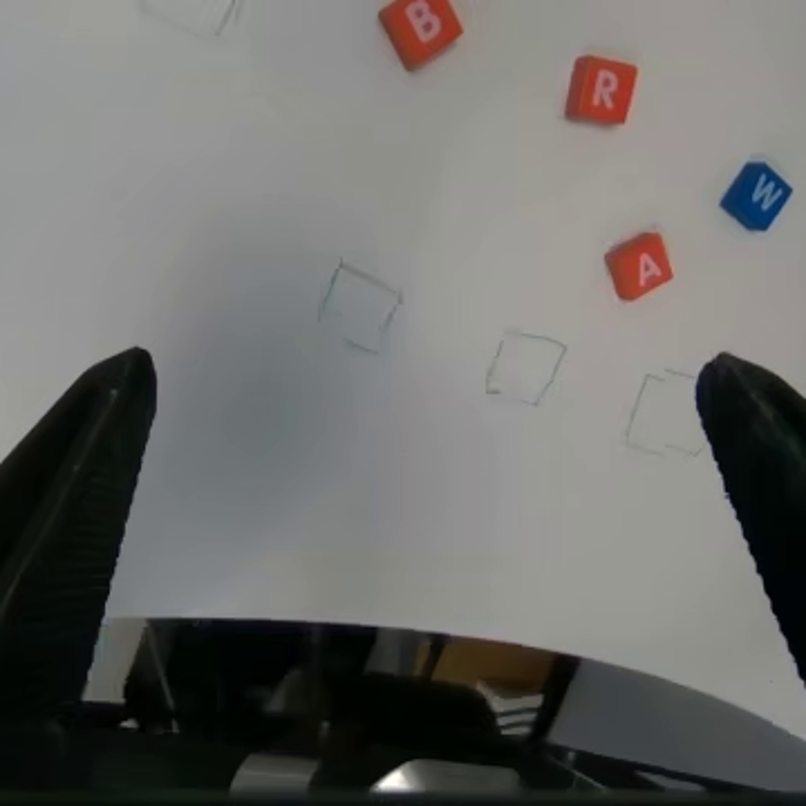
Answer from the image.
gripper opening for the cube near (760, 191) (centimeters) ... 4
estimated depth of the cube near (760, 191) (centimeters) ... 43
